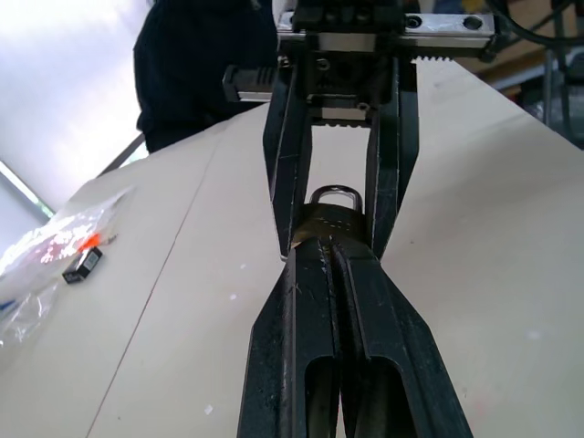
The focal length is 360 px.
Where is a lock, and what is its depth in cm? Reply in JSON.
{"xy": [323, 221], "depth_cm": 10.9}
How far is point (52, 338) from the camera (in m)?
0.355
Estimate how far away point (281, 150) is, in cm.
11.9
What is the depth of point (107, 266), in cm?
43.1
